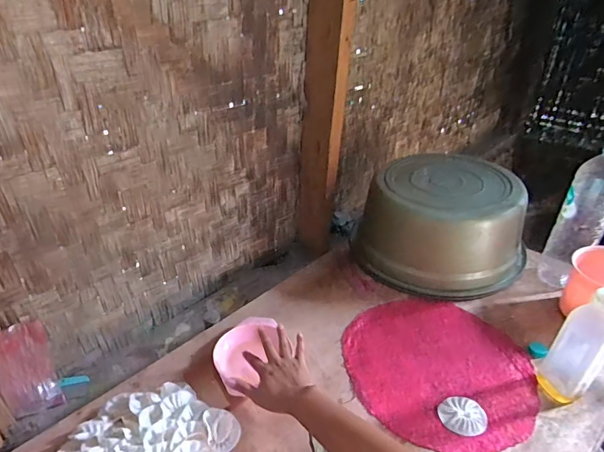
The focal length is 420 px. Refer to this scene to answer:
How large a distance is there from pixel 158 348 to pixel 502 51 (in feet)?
5.76

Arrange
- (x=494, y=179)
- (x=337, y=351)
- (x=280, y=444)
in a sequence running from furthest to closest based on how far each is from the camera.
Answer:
(x=494, y=179) → (x=337, y=351) → (x=280, y=444)

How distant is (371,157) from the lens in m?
1.39

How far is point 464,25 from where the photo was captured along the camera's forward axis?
1.46m

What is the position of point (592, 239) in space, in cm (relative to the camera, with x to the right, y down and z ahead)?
(60.9, 3.3, 91.4)

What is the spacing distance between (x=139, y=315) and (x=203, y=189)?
325 millimetres

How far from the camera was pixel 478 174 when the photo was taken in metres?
1.02

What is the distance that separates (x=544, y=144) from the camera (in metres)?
2.04

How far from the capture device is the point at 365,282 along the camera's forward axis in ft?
3.25

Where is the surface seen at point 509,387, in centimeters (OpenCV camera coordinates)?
(36.6, 28.8, 73.1)

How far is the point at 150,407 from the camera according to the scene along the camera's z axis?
65.4cm

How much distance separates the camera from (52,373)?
78.1 centimetres

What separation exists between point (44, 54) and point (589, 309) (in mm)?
882

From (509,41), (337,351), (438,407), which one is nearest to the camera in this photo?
(438,407)

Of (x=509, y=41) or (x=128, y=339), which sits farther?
(x=509, y=41)

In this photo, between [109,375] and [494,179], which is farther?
[494,179]

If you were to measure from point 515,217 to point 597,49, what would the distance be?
1.32 meters

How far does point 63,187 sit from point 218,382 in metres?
0.43

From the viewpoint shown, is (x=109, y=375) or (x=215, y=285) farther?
(x=215, y=285)

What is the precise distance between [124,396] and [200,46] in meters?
0.65

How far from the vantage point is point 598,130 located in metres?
1.90

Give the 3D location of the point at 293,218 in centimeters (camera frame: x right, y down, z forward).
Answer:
(-2.6, -1.6, 120.5)

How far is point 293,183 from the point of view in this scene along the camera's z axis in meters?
1.15
